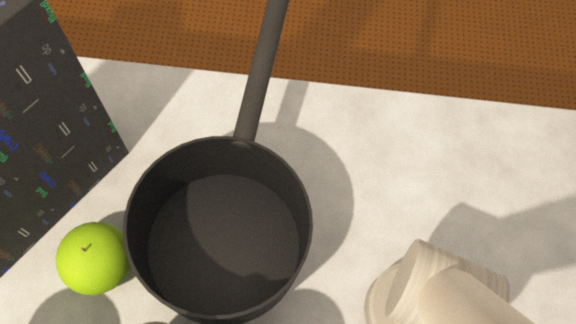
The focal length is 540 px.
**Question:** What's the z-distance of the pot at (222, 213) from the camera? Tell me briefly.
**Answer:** I'd say 0.583 metres.

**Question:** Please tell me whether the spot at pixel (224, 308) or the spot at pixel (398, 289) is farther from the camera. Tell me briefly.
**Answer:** The spot at pixel (224, 308) sits farther back.

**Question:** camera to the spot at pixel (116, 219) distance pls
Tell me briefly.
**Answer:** 0.578 metres.

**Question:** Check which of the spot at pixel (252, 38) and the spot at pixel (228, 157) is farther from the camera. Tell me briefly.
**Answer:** That's the spot at pixel (252, 38).

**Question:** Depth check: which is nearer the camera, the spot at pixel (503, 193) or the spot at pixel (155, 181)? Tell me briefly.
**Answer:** The spot at pixel (155, 181).

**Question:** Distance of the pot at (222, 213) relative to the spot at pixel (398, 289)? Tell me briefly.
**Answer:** That's roughly 0.217 metres.

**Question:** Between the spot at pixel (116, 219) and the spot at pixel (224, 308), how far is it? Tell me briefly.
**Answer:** They're about 0.150 metres apart.

